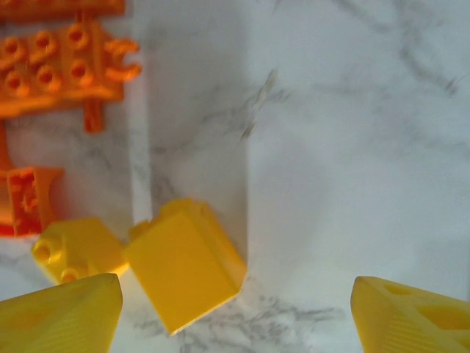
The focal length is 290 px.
In which lateral direction, left or right, does the smooth-faced yellow brick at x=187, y=273 sit relative to the gripper? Answer: left
In which lateral direction, left or right, does the studded yellow brick at x=74, y=251 sit relative to the gripper? Answer: left
